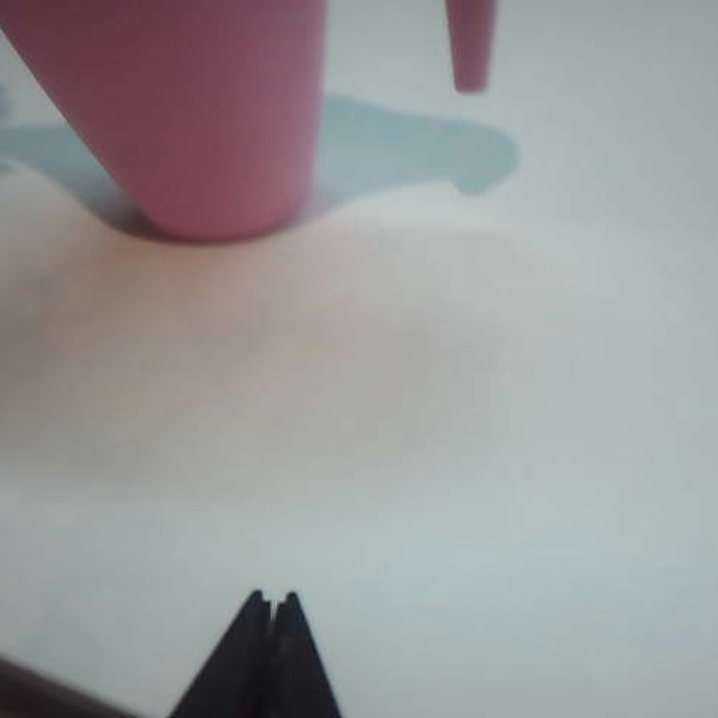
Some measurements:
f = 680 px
Prompt: To point my fingers straight at the pink handle, up or down in my image?
Options: up | down
Response: up

Prompt: How far to the left or right of where the gripper is pointing is the pink handle?
Options: 53 millimeters left | 53 millimeters right
Response: 53 millimeters right

Prompt: What's the distance to the pink handle from the camera position?
Options: 132 millimeters | 248 millimeters | 70 millimeters
Response: 248 millimeters

